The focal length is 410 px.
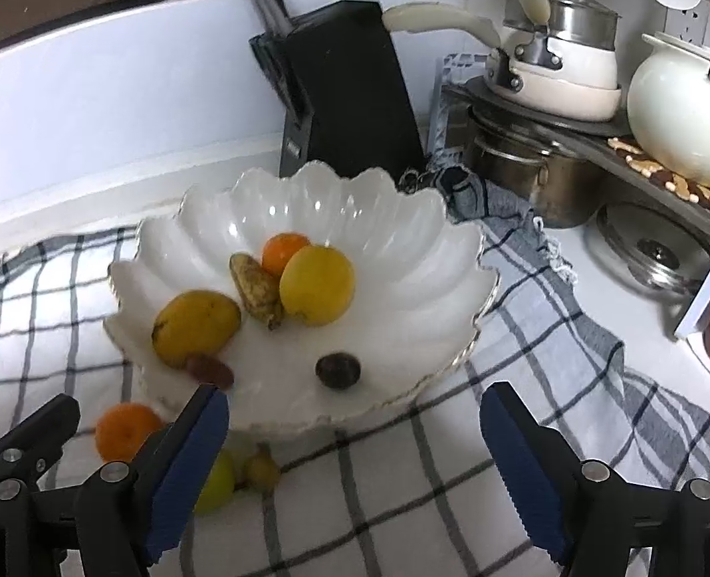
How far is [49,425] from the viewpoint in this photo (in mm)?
113

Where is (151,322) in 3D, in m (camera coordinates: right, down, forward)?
(-0.150, 0.026, 0.277)

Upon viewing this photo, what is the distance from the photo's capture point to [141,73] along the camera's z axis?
1.240 feet

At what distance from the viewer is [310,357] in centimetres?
29.6

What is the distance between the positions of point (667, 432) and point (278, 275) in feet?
1.100

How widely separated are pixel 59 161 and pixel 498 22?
24.84 inches

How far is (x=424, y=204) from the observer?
0.355 metres

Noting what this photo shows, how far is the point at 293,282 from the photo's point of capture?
296mm

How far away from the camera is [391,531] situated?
0.675 ft

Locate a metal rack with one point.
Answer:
(653,191)

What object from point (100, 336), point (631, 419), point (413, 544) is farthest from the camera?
point (100, 336)

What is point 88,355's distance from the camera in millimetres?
291

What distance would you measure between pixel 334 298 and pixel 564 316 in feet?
0.651

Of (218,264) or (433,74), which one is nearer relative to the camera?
(218,264)

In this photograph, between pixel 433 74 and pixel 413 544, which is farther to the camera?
pixel 433 74

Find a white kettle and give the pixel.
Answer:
[694,114]

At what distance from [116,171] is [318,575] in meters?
0.482

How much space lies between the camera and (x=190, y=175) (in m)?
0.470

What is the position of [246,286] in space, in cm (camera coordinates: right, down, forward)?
(-8.5, -0.2, 31.3)
